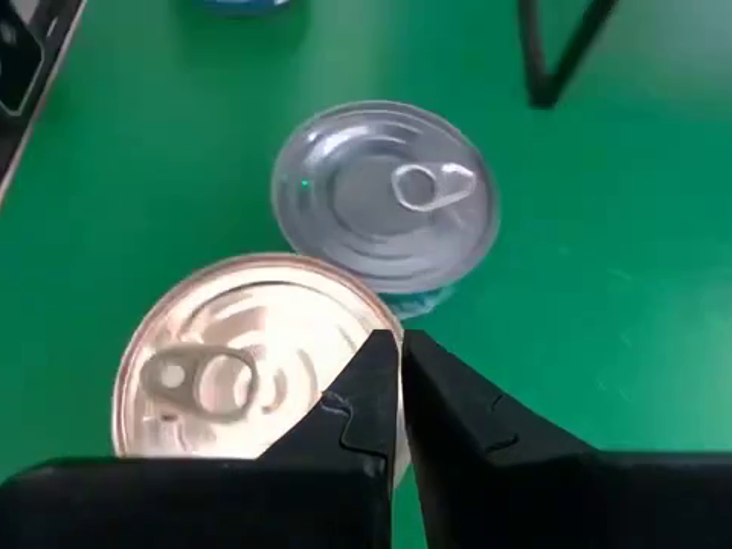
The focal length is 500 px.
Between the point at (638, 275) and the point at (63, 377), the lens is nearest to the point at (63, 377).
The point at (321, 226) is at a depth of 18.8 centimetres.
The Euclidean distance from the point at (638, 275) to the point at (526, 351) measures 7.1 centimetres.
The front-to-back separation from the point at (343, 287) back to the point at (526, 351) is 5.7 centimetres.
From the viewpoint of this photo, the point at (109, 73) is 25.0 centimetres away.
